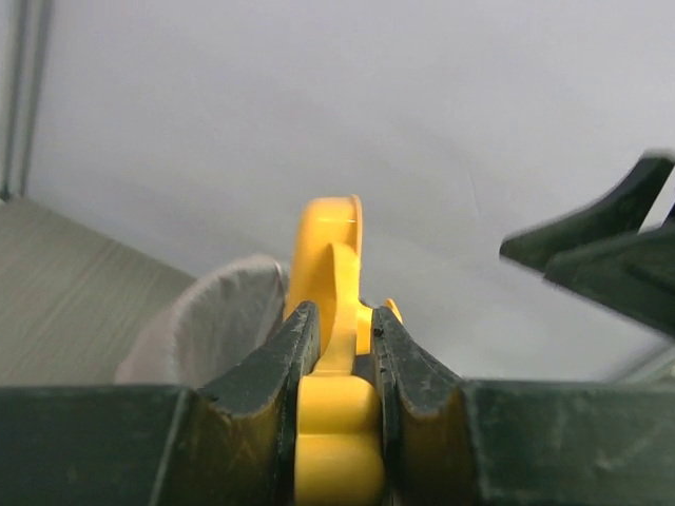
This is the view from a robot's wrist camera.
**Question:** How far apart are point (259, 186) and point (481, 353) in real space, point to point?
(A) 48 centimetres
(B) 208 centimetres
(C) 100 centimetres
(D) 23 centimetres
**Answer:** A

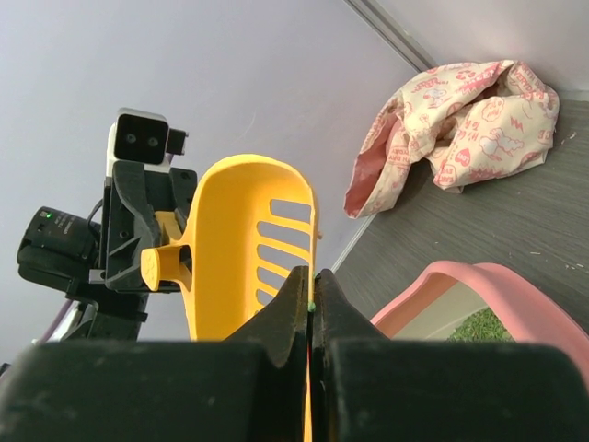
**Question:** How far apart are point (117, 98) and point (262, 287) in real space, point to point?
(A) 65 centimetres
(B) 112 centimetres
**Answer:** A

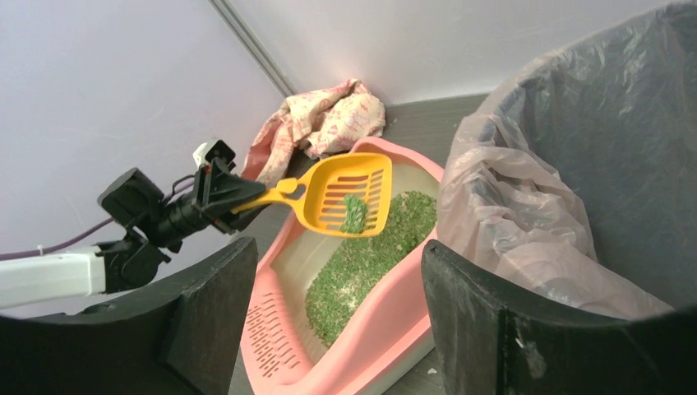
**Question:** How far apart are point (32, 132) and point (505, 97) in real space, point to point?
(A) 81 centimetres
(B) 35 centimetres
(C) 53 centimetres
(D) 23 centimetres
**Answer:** A

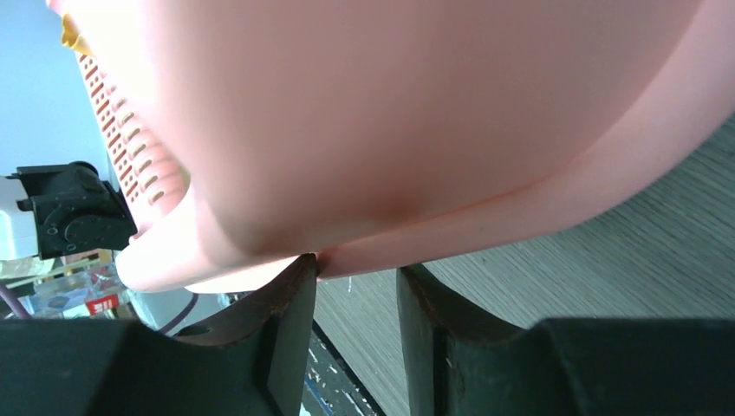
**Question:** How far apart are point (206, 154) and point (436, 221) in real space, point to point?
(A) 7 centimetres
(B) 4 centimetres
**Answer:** A

